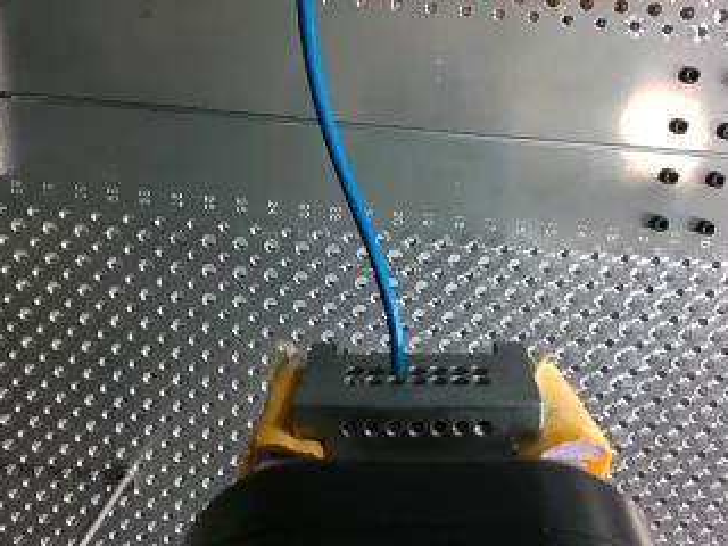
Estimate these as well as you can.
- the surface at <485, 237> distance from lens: 44 cm
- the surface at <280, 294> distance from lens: 46 cm
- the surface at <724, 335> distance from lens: 45 cm
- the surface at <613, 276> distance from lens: 44 cm
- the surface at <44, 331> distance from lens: 47 cm
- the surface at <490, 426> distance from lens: 11 cm
